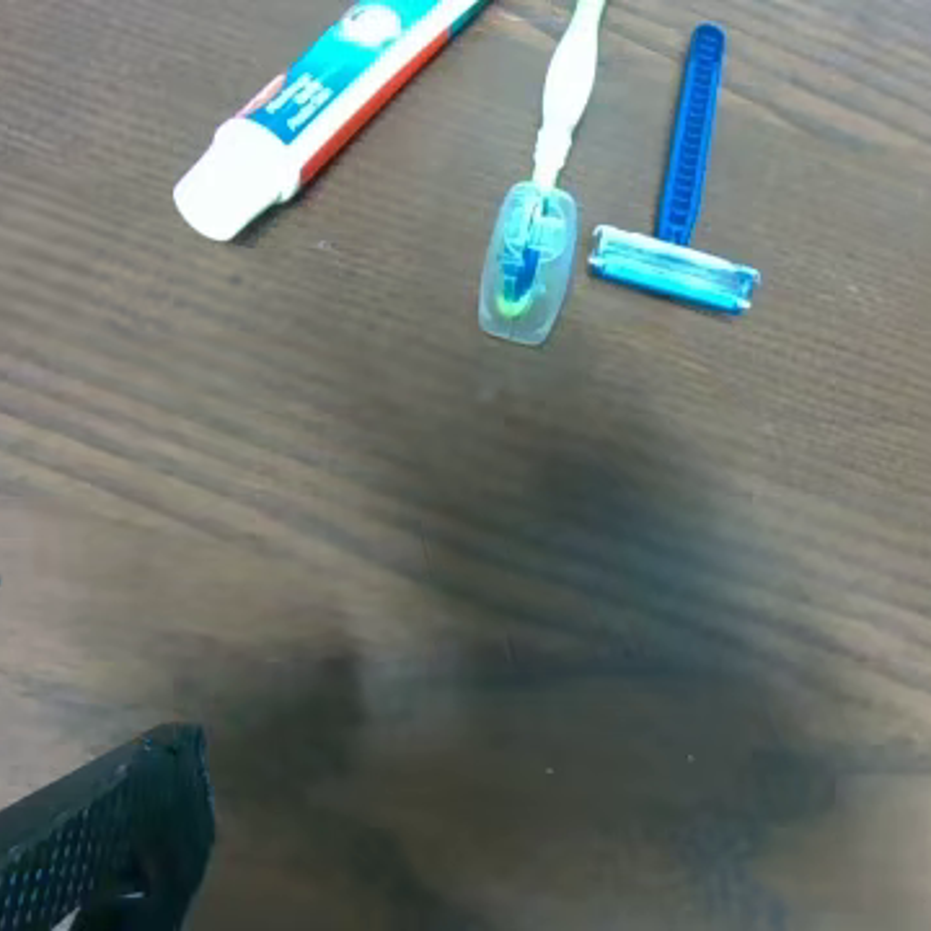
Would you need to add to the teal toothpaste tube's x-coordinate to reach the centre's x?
yes

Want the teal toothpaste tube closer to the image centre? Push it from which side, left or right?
left

